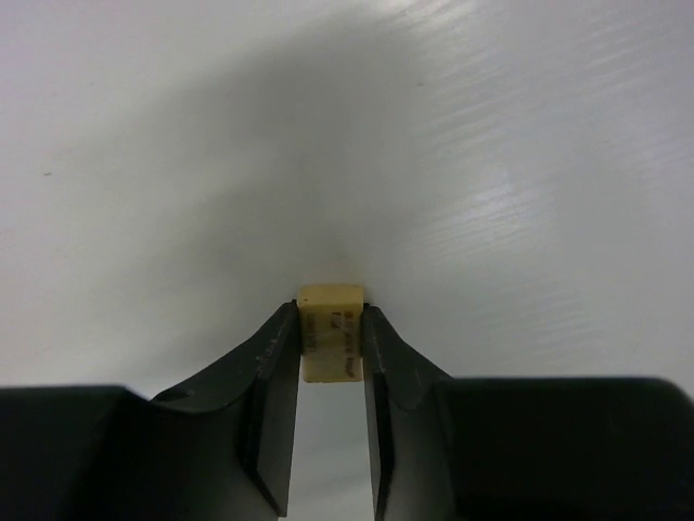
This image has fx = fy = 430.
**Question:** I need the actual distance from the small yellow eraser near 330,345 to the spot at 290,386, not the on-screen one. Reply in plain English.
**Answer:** approx 27mm

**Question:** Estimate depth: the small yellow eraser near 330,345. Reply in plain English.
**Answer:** 141mm from the camera.

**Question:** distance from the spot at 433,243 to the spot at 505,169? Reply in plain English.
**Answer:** It comes to 32mm.

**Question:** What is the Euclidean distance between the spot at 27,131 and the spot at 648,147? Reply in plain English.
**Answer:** approx 189mm

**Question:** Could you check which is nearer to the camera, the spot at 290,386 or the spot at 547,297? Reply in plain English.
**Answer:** Going with the spot at 290,386.

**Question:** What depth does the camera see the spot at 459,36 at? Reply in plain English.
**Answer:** It's roughly 116mm from the lens.

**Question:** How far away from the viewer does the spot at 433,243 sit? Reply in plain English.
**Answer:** Approximately 141mm.

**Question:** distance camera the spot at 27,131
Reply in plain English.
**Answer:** It's about 130mm away.

